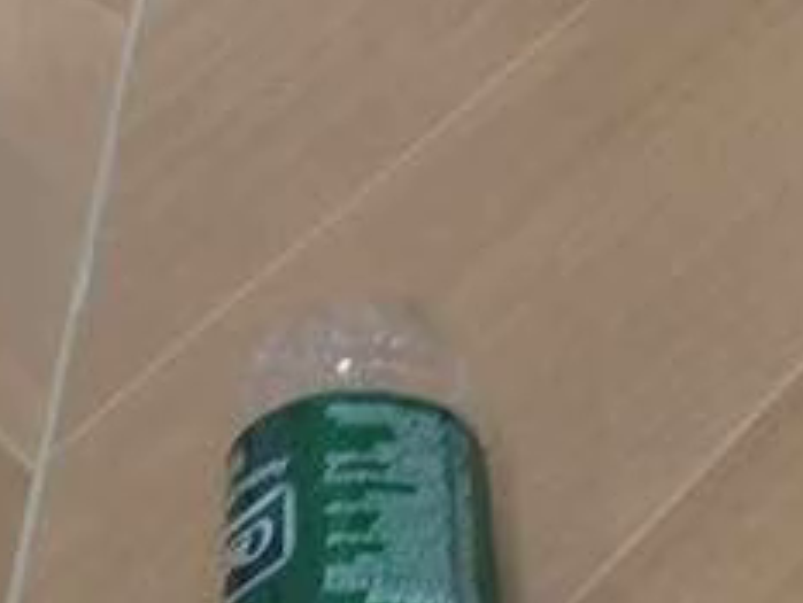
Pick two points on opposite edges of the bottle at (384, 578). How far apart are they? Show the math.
Actual size ≈ 5.5 cm
Opposite edges: (225, 596), (493, 567)
Apparent size = sqrt((493 - 225)^2 + (596 - 567)^2) = 270 px
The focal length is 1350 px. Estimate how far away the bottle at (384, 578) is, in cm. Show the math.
Distance from the camera = focal length * actual size / apparent size = 1350 * 5.5 / 270 = 27.5 cm
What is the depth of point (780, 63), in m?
0.401
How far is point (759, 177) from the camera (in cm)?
37.6
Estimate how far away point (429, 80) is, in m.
0.437
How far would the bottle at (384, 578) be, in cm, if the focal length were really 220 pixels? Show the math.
Distance from the camera = focal length * actual size / apparent size = 220 * 5.5 / 270 = 4.5 cm
